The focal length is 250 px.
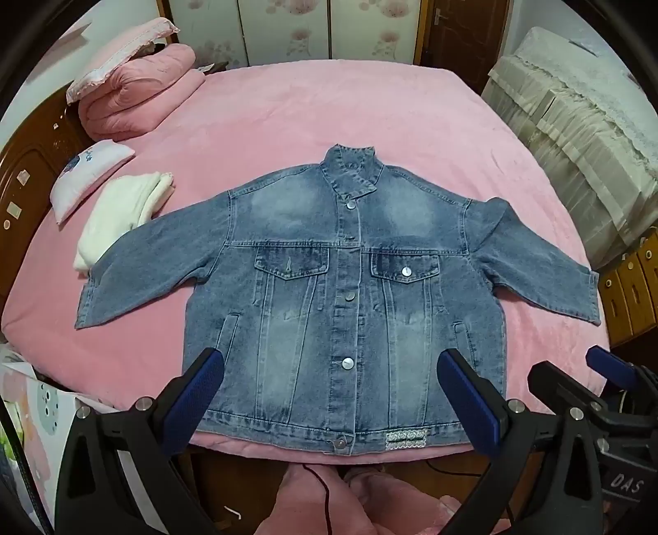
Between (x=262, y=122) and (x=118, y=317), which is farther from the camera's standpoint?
(x=262, y=122)

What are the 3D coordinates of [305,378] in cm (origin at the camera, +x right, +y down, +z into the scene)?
(-3.6, 14.7, 33.9)

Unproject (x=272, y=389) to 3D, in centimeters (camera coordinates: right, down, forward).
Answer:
(-8.5, 16.5, 33.3)

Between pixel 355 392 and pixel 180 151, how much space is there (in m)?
0.846

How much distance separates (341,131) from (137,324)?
68.9 cm

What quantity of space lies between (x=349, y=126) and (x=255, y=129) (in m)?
0.292

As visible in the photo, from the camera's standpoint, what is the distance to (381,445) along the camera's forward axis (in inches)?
11.49

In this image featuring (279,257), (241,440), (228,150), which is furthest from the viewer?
(228,150)

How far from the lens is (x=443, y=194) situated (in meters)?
0.487

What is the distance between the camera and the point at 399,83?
0.846 meters

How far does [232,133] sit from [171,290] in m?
0.541

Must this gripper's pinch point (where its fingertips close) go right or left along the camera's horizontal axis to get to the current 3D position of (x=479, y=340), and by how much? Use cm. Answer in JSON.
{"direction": "right", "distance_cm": 23.1}

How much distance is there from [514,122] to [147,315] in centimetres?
205.1

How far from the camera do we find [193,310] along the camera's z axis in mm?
388

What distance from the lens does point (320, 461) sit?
30.2cm

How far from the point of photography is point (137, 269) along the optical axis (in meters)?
0.415

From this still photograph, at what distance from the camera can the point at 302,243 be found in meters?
0.443

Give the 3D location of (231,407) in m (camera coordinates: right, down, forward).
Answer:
(-0.148, 0.197, 0.320)

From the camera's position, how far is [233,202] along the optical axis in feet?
1.660

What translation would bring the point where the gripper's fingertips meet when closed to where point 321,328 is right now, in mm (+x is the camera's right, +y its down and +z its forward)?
(-13, 45, 244)

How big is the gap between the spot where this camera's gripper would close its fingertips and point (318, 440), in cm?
26.3

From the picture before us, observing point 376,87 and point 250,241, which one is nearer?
point 250,241

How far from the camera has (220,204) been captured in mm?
510

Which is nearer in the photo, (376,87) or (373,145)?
(373,145)

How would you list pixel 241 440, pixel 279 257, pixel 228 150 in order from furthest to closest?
1. pixel 228 150
2. pixel 279 257
3. pixel 241 440

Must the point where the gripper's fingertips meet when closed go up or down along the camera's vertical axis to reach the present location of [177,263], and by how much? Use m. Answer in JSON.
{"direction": "up", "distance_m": 0.059}

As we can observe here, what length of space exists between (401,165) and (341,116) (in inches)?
12.08
